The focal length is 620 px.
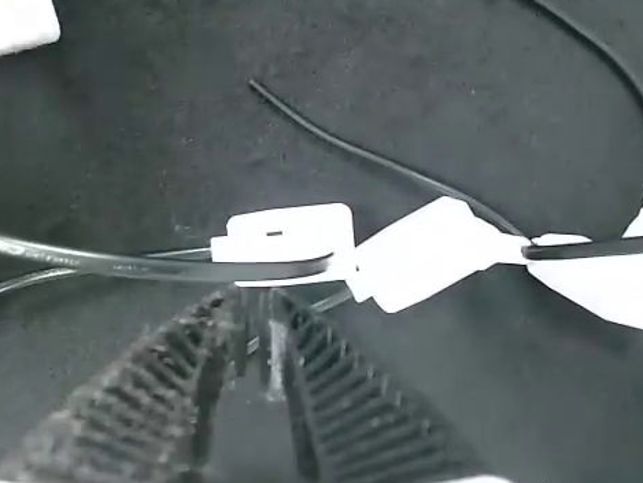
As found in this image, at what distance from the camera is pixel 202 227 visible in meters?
0.26

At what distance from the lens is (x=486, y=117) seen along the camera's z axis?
0.861 feet

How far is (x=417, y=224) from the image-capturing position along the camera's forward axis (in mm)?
257

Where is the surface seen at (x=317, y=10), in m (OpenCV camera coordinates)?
(-0.002, -0.093, 0.247)

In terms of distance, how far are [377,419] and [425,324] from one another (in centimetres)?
18.3

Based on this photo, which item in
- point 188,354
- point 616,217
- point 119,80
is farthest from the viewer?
point 616,217

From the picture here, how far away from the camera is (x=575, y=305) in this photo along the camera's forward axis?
0.28 m

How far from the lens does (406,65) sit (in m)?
0.26

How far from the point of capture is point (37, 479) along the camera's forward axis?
8.1cm

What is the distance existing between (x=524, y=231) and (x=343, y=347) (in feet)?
0.59

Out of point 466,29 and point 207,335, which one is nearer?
point 207,335

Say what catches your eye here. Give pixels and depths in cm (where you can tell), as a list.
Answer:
- white socket [280, 231]
- black cable [67, 258]
- black counter [204, 102]: 24.7 cm

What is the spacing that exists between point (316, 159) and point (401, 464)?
0.597 ft

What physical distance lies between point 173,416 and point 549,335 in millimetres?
224

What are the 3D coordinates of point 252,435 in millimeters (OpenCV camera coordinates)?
(-30, 83, 271)

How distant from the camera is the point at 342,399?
0.325ft

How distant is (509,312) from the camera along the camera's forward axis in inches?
10.93

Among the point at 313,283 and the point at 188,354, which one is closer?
the point at 188,354
